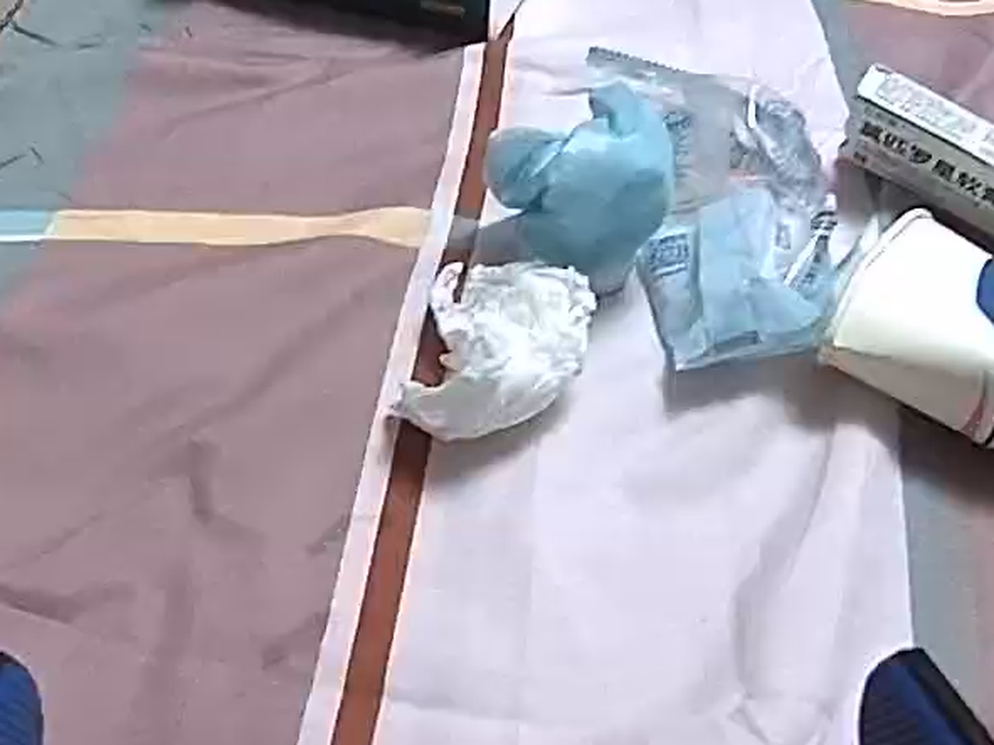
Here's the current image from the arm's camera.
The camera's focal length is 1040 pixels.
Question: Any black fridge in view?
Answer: No.

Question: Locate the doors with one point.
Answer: No doors in view.

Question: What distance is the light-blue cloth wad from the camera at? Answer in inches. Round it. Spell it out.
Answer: Eleven inches.

